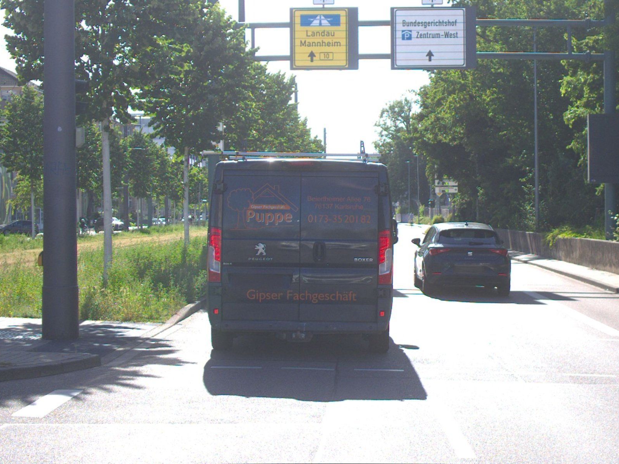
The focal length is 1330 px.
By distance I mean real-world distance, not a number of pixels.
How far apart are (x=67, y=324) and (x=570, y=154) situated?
133ft

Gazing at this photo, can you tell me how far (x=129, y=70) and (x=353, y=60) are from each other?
16.4m

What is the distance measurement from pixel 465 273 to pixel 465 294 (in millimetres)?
1530

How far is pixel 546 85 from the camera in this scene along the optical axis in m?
53.5

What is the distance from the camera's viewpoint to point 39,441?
363 inches

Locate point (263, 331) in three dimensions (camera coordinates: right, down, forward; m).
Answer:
(-0.48, 1.03, 13.78)

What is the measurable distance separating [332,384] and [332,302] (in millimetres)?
1785

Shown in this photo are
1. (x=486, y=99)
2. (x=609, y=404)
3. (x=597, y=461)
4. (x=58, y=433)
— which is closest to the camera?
(x=597, y=461)

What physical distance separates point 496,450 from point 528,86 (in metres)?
46.2

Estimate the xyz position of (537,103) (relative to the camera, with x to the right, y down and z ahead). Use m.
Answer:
(9.70, -5.46, 56.37)

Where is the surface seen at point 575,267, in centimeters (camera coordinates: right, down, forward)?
(750, 99, 3731)

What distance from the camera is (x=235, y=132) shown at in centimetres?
3706

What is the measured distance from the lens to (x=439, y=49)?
36.4 metres

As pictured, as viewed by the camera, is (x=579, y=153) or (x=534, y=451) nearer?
(x=534, y=451)

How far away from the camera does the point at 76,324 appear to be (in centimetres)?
1582

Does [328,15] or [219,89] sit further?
[328,15]

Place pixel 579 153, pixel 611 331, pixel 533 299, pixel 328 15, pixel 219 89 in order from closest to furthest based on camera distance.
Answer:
pixel 611 331
pixel 533 299
pixel 219 89
pixel 328 15
pixel 579 153

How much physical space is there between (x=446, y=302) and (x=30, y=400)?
13.9 m

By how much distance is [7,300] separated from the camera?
2001cm

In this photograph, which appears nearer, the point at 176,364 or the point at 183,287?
the point at 176,364

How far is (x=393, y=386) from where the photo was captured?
12246 millimetres

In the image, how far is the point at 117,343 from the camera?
15.7 meters

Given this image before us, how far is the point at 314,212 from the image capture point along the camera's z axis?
13.9 meters
